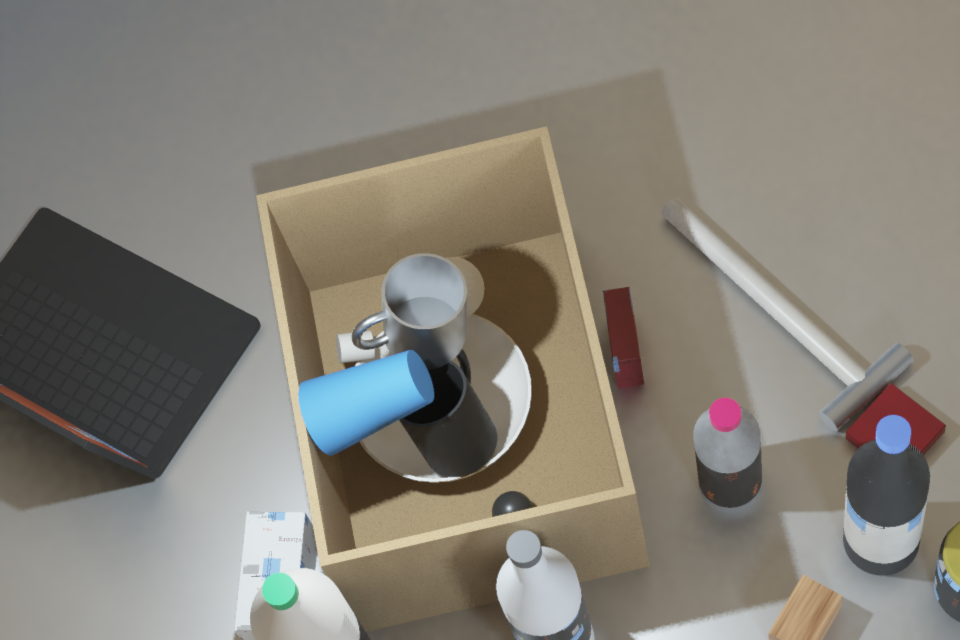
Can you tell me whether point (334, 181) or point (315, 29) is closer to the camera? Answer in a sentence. It looks like point (334, 181) is nearer.
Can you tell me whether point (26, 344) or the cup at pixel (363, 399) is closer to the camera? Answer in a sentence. It looks like the cup at pixel (363, 399) is nearer.
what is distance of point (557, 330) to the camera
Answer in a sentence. It's 2.33 m away.
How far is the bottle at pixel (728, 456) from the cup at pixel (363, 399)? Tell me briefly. Close to 0.35 m.
